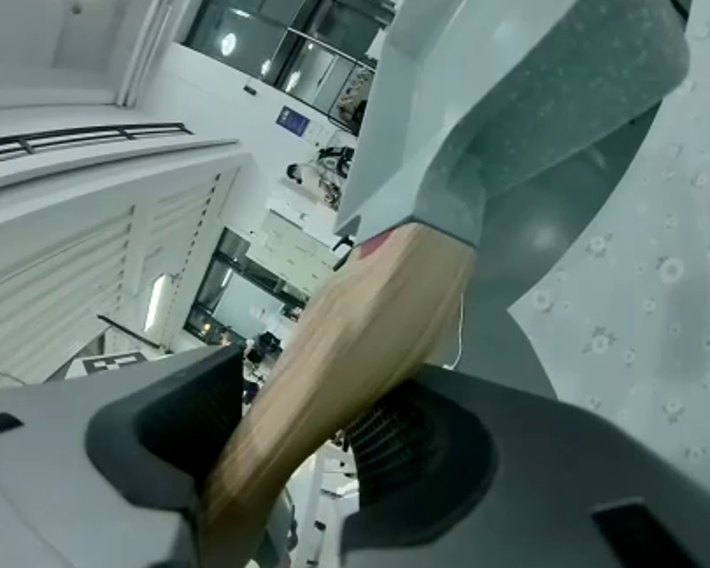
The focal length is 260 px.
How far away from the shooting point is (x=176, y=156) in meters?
2.151

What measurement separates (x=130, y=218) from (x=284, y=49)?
333.3 centimetres

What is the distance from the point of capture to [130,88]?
2.597m

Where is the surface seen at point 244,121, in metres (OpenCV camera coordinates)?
(-1.649, -2.479, 3.323)

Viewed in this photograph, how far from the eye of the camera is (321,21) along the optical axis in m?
2.704

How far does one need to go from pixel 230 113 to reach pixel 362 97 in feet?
6.872

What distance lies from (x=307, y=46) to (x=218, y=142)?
80.65 inches

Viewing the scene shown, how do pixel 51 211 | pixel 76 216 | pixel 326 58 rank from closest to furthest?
pixel 51 211, pixel 76 216, pixel 326 58

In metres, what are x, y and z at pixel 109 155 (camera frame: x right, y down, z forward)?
(-1.917, -0.937, 1.352)

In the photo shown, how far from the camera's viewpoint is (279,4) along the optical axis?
2530 mm

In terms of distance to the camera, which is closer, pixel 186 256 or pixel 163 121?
pixel 163 121

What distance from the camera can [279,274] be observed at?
4219 millimetres

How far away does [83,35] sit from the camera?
1507 millimetres

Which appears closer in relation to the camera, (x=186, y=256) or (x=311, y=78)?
(x=311, y=78)

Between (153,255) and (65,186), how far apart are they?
2383 millimetres

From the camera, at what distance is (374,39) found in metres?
2.857

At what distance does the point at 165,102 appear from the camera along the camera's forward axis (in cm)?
307.2

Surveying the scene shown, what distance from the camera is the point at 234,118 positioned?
10.792ft

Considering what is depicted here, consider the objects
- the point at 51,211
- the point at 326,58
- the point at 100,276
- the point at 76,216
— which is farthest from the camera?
the point at 326,58

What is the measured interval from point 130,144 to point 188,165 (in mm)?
668

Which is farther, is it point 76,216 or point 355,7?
point 355,7

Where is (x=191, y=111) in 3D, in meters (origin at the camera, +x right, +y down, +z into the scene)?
(-2.635, -2.796, 3.197)

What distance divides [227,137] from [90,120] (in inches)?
83.52
